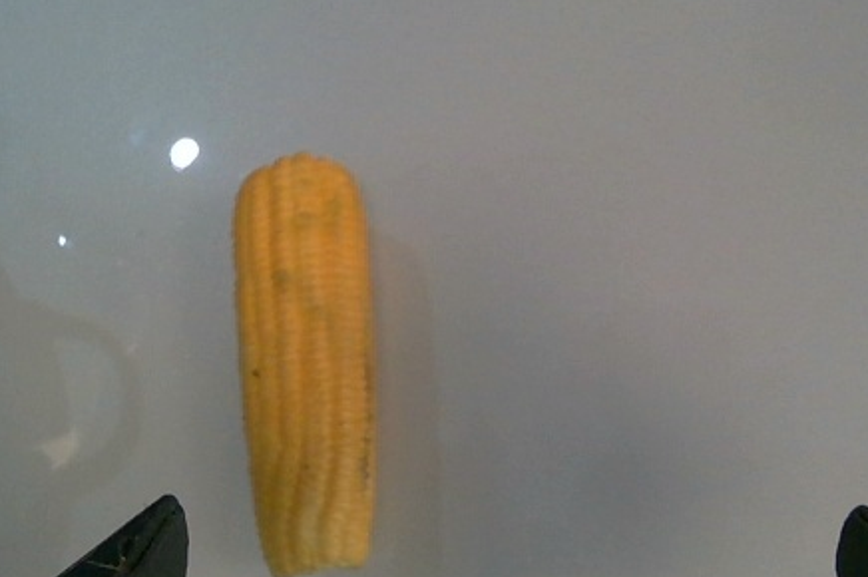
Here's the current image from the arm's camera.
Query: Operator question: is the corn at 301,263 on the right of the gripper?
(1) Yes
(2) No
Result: 2
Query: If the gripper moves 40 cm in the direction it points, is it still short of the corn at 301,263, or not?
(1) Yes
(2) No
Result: 2
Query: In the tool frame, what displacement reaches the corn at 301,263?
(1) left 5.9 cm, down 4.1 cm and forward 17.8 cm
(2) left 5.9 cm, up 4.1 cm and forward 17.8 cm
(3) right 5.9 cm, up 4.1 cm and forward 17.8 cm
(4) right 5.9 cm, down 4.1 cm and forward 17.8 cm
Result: 1
